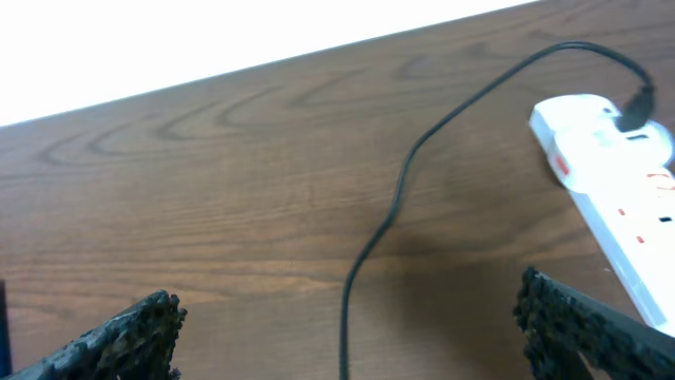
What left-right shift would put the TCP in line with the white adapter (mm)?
192 millimeters right to line up with the white adapter.

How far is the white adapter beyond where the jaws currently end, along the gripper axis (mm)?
Looks like 154 millimeters.

